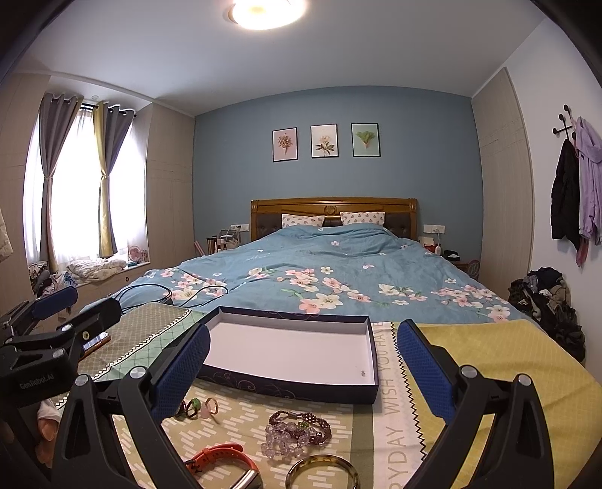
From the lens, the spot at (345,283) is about 38.0 in away.
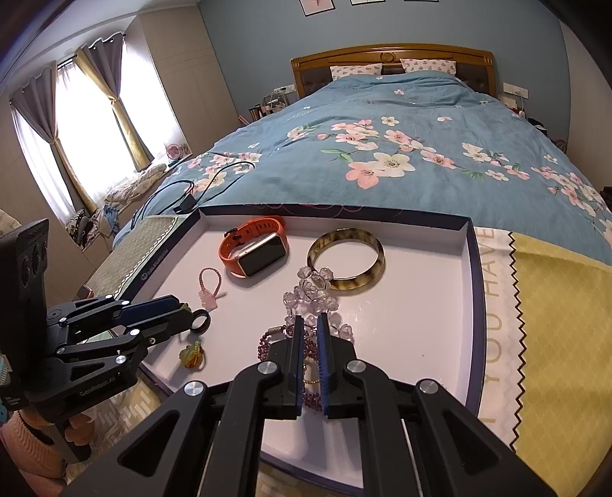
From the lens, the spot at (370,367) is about 3.0 in away.
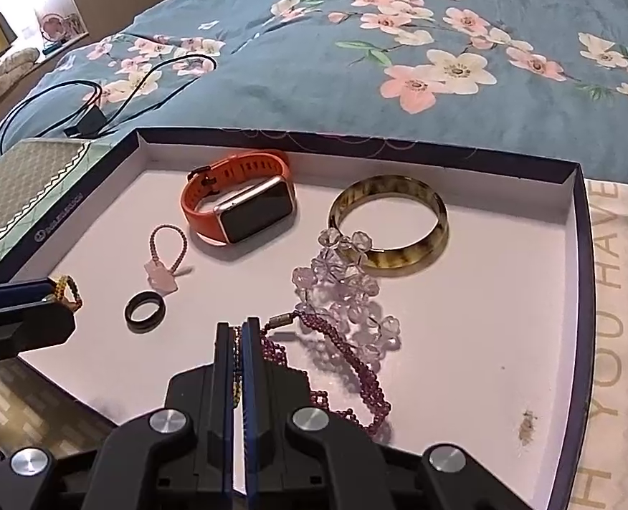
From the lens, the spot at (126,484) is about 2.4 in away.
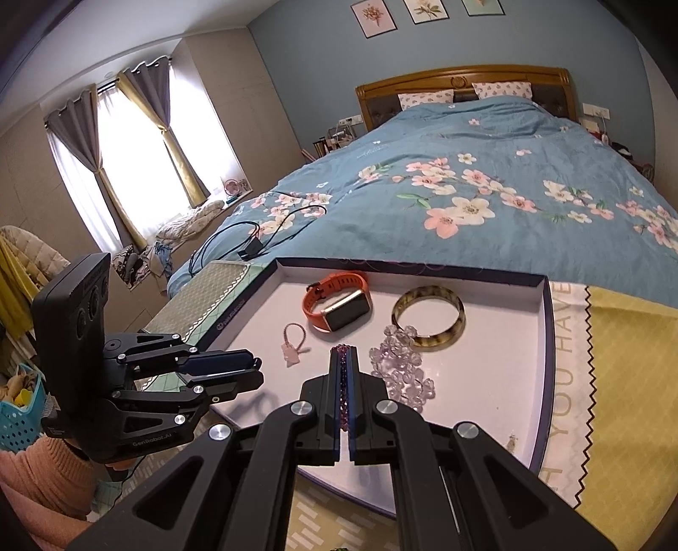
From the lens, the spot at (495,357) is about 6.4 in away.
